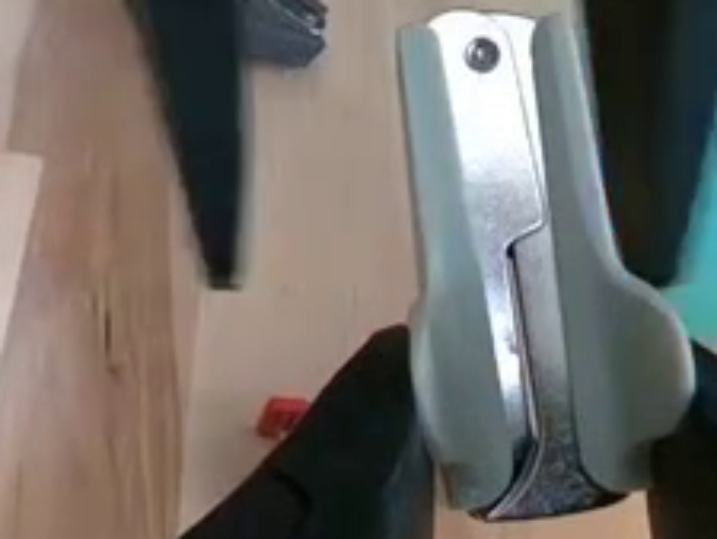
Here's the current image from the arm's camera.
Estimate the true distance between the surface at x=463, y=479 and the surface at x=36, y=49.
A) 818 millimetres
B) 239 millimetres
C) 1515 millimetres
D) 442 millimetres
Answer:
B)
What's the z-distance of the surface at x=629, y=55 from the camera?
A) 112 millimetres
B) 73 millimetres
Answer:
A)
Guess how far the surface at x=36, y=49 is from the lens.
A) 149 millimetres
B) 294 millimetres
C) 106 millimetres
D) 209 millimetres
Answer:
B)
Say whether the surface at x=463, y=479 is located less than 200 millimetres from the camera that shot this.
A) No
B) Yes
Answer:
B)
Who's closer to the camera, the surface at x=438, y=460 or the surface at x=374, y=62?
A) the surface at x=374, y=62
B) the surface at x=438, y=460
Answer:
B)
